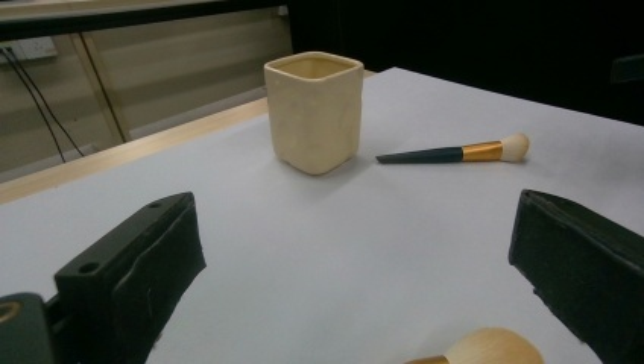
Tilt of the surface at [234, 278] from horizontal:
0 degrees
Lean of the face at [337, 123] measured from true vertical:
1 degree
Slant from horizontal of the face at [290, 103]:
88 degrees
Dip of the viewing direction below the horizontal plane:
35 degrees
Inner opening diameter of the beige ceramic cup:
8 centimeters
